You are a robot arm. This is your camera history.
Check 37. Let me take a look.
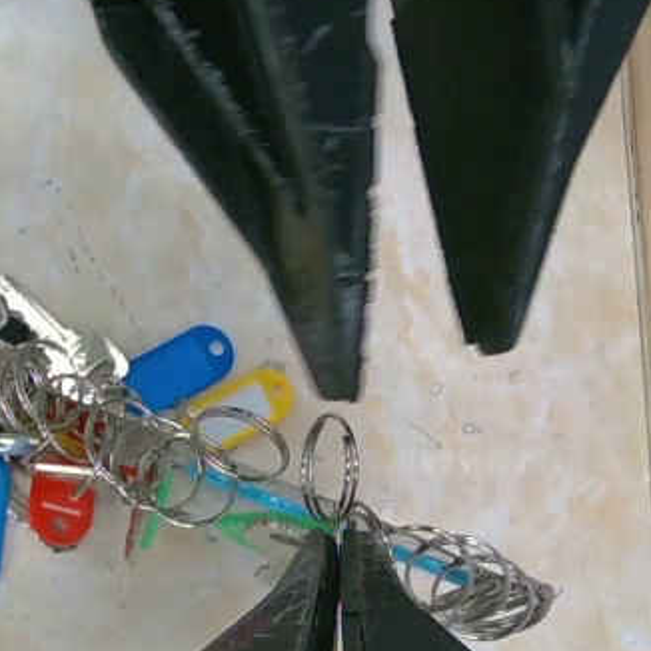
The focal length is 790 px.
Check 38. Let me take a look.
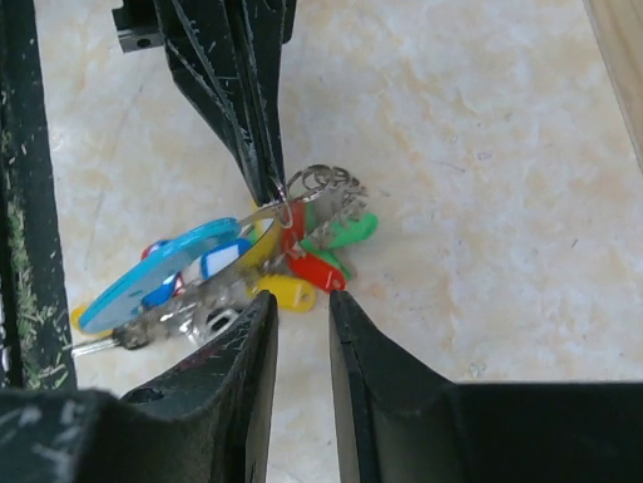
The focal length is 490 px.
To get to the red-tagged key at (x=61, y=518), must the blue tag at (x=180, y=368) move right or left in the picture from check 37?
Left.
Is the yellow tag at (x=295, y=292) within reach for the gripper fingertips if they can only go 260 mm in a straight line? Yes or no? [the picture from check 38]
Yes.
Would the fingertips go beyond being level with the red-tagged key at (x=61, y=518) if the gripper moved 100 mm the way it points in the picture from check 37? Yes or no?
Yes.
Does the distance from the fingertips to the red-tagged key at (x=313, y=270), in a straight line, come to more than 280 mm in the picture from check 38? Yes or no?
No.
